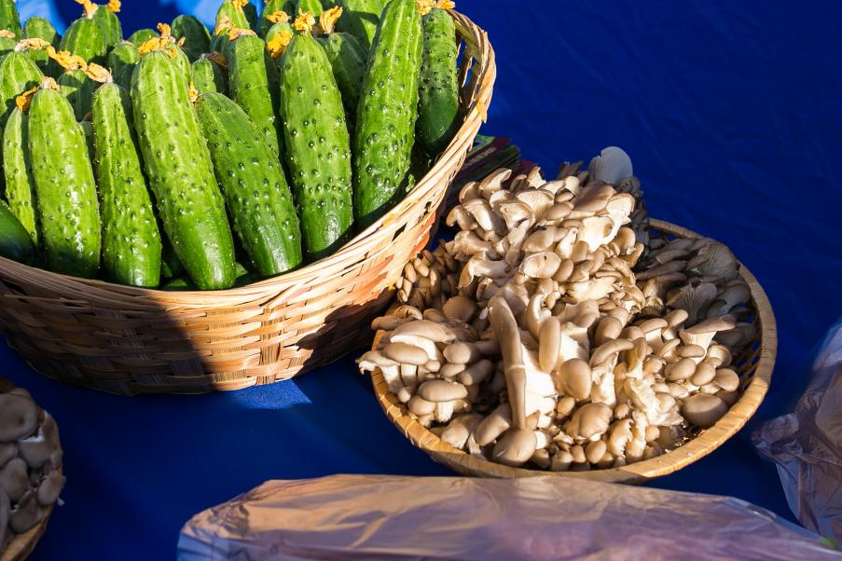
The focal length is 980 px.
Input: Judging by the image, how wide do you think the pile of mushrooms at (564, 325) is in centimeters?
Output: 18.4cm
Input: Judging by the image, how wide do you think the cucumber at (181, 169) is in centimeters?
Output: 3.5cm
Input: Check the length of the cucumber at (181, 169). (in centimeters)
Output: 13.3cm
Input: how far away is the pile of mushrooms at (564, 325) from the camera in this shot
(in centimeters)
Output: 46.9cm
